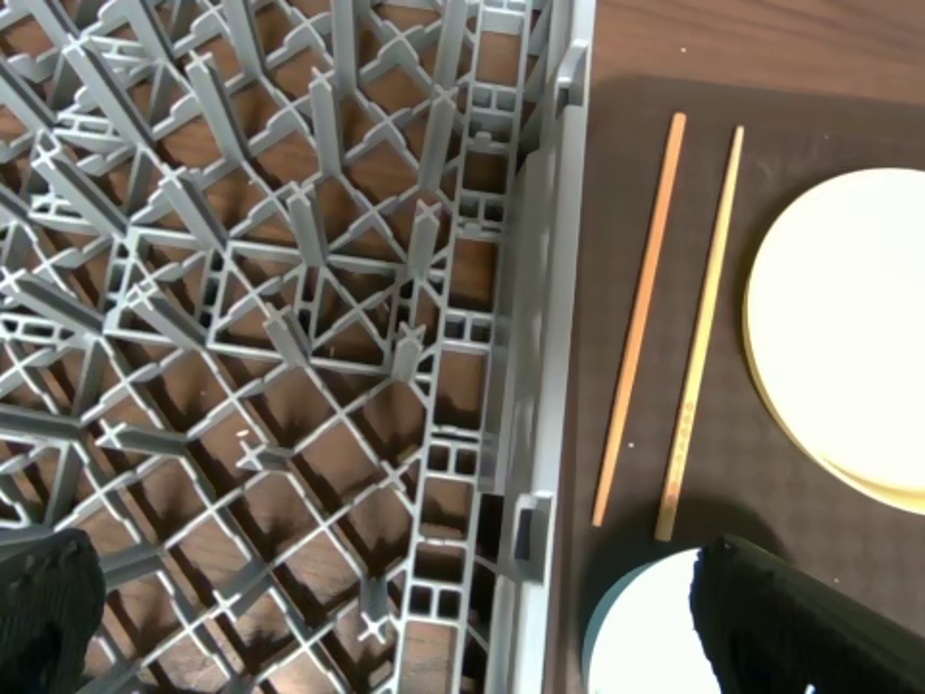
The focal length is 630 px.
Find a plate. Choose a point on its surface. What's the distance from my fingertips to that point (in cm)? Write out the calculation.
Where the fingertips would meet: pixel (383, 569), depth: about 9.5 cm
Plate: pixel (885, 330), depth: about 34.0 cm
Forward = object depth - fingertip depth = 34.0 - 9.5 = 24.5 cm
Right of the fingertips: about 27.3 cm
Down from the fingertips: about -4.3 cm
Straight-line distance = sqrt(forward^2 + right^2 + down^2) = sqrt(24.5^2 + 27.3^2 + (-4.3)^2) = 36.9 cm
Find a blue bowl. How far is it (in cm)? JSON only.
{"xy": [646, 627], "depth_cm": 28.1}
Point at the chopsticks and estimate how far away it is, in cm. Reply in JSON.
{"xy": [704, 320], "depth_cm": 33.6}
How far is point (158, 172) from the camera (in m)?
0.342
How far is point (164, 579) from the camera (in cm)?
29.5
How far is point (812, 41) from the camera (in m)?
0.381
